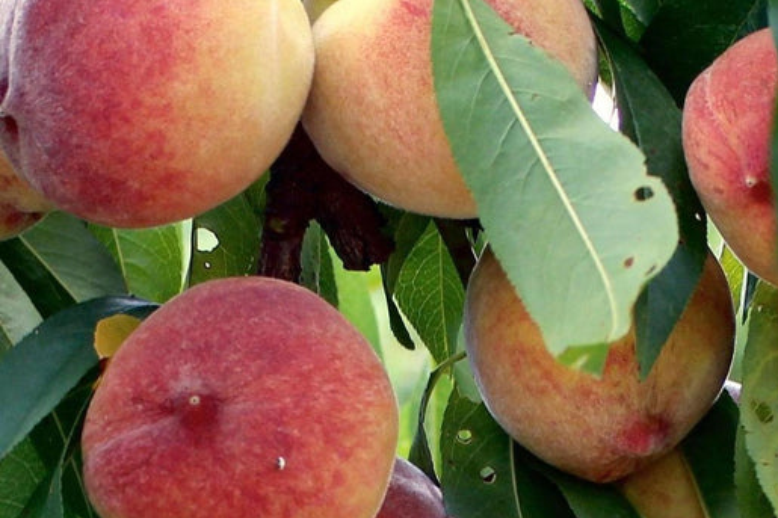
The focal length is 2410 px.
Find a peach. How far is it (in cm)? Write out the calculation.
Pixel: (242, 434)
Edges: (88, 494), (384, 373)
Size in the image = √((384 - 88)² + (494 - 373)²) = 320 px
Physical size ≈ 7.0 cm
Distance from the camera = focal length × physical size / size in the image = 2410 × 7.0 / 320 = 52.7 cm
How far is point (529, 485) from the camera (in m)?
0.593
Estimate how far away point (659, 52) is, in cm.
58.2
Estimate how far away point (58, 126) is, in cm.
51.9
